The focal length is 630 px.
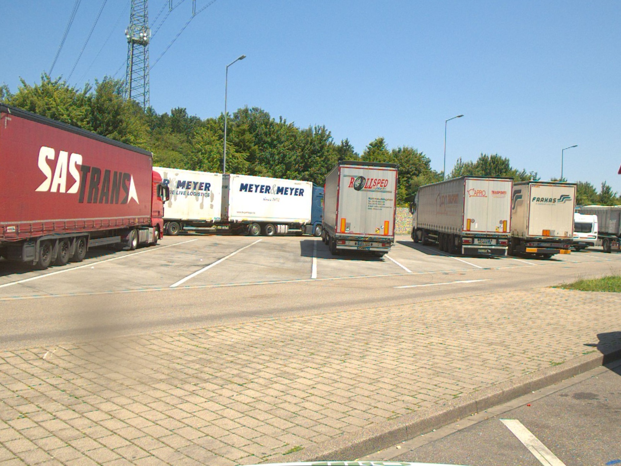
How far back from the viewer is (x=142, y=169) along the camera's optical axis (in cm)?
2669

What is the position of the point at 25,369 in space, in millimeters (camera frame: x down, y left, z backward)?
(1212, 2669, -5944)

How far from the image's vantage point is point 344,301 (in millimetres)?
12689

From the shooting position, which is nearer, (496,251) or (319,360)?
(319,360)

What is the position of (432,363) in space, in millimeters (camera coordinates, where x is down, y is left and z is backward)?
(1332, -1306, -6684)

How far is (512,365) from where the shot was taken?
667 centimetres

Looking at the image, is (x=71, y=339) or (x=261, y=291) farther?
(x=261, y=291)

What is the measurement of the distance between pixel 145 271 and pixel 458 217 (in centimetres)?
1899

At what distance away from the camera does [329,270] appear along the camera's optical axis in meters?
21.5

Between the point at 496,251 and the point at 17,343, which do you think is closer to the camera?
the point at 17,343

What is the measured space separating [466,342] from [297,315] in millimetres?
2620

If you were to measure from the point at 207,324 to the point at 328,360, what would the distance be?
3.22 metres

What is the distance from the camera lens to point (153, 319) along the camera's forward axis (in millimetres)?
9987

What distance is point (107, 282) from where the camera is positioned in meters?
15.9

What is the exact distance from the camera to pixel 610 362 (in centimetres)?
736

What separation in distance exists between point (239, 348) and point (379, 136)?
213 ft

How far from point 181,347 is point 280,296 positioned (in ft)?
21.7

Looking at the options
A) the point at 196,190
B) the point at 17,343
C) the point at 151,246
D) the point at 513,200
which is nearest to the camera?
the point at 17,343

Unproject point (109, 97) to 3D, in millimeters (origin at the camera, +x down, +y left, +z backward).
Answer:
(-9270, 14439, -45421)

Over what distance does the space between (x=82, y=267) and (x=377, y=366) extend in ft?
48.1

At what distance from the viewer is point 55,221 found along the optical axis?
18.1 m

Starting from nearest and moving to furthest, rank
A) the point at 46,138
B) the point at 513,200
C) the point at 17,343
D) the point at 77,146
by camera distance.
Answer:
the point at 17,343 → the point at 46,138 → the point at 77,146 → the point at 513,200

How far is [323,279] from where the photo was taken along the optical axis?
61.1ft
